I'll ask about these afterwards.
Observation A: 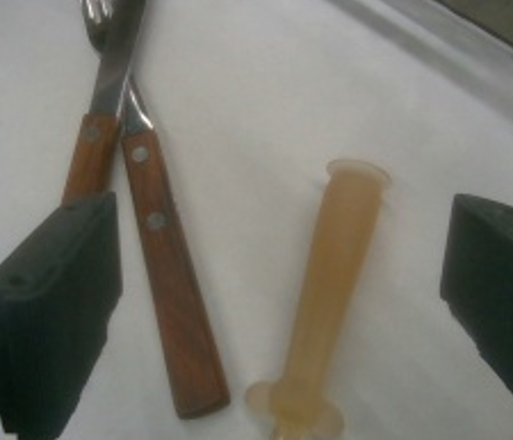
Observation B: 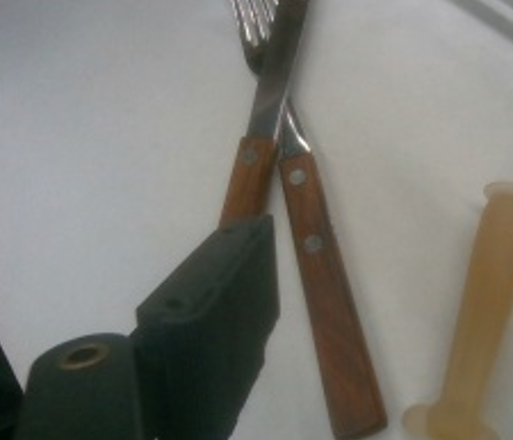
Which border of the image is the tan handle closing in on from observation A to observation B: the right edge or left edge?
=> Right edge.
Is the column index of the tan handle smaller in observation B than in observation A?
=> No.
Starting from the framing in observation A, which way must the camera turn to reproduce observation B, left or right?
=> Left.
